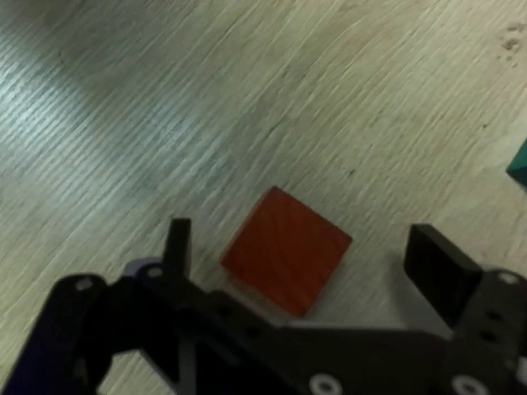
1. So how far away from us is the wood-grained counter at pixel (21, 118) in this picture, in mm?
approx. 204 mm
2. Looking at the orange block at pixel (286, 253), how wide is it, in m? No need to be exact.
approx. 0.04 m
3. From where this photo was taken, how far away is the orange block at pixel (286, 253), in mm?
approx. 174 mm
